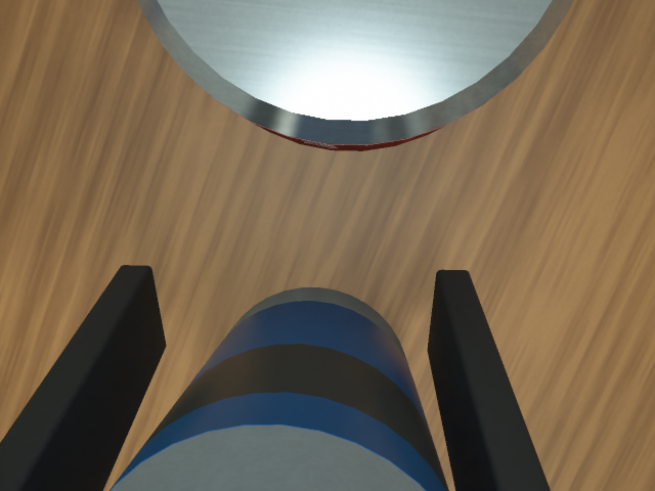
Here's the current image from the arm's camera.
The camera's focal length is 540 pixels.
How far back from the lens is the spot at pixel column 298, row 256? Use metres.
0.134

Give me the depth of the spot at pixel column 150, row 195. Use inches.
5.3

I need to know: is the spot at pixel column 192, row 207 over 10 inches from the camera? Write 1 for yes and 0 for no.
0

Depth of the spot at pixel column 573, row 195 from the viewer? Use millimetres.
130

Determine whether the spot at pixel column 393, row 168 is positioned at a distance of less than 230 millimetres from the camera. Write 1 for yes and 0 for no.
1

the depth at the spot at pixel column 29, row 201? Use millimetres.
135

